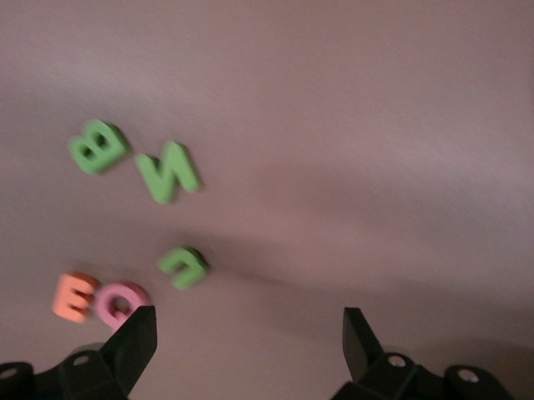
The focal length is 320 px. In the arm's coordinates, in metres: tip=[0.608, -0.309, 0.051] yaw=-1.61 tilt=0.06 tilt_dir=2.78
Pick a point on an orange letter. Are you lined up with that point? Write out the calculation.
Orange letter: at (77, 287)
Going straight down, the gripper lands at: (256, 281)
Error right in the image ≈ -0.122 m
Error up in the image ≈ 0.000 m
Image right, in the arm's axes = (cos(yaw), sin(yaw)) = (cos(-1.61), sin(-1.61)) = (-0.039, -0.999)
Image up, in the arm's axes = (-sin(yaw), cos(yaw)) = (0.999, -0.039)
Move = error right * image right + error up * image up = -0.122 * (-0.039, -0.999) + 0.000 * (0.999, -0.039) = (0.005, 0.122) m
Goal = tip + move = (0.608, -0.309) + (0.005, 0.122) = (0.613, -0.187) m
Distance to move = sqrt(0.005^2 + 0.122^2) = 0.122 m
Lined up (within 0.02 m)? 0.122 >= 0.02, so no
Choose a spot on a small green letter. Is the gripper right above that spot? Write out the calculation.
Small green letter: at (101, 146)
Going straight down, the gripper lands at: (256, 281)
Error right in the image ≈ -0.096 m
Error up in the image ≈ 0.094 m
Image right, in the arm's axes = (cos(yaw), sin(yaw)) = (cos(-1.61), sin(-1.61)) = (-0.039, -0.999)
Image up, in the arm's axes = (-sin(yaw), cos(yaw)) = (0.999, -0.039)
Move = error right * image right + error up * image up = -0.096 * (-0.039, -0.999) + 0.094 * (0.999, -0.039) = (0.098, 0.092) m
Goal = tip + move = (0.608, -0.309) + (0.098, 0.092) = (0.706, -0.217) m
Distance to move = sqrt(0.098^2 + 0.092^2) = 0.134 m
Lined up (within 0.02 m)? 0.134 >= 0.02, so no
